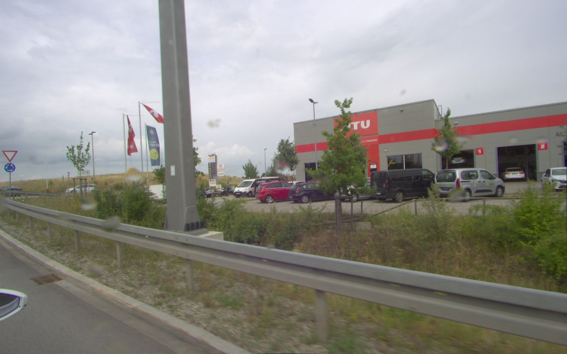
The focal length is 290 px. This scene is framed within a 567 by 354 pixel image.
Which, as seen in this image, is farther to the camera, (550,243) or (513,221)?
(513,221)

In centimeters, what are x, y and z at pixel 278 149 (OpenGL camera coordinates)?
(-46, 295, -2660)

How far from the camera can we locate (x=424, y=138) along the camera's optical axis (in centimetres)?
3200

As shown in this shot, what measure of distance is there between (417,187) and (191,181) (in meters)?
15.6

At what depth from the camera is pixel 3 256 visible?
6058mm

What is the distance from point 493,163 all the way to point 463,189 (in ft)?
59.1

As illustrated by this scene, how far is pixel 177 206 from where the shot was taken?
6.28m

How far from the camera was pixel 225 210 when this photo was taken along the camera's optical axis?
16.5 metres

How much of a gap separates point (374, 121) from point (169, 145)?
1259 inches

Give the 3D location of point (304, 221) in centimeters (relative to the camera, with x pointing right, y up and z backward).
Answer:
(105, -186, -1446)

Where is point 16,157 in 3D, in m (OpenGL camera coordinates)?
(-17.26, 1.58, -18.75)

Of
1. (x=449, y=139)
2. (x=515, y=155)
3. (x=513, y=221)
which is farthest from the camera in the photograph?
(x=515, y=155)

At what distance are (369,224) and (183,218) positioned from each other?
8741 mm

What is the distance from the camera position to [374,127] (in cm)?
3475

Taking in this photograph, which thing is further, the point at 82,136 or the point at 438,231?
the point at 82,136

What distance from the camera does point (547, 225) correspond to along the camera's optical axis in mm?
8732

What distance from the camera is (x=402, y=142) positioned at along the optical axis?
33151mm

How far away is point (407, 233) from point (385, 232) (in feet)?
5.44

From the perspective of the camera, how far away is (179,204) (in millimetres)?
6264

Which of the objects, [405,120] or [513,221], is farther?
[405,120]

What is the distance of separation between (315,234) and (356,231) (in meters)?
1.82

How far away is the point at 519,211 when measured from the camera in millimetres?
9218

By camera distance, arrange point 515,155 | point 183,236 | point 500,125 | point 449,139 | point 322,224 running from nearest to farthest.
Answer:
point 183,236
point 322,224
point 449,139
point 500,125
point 515,155
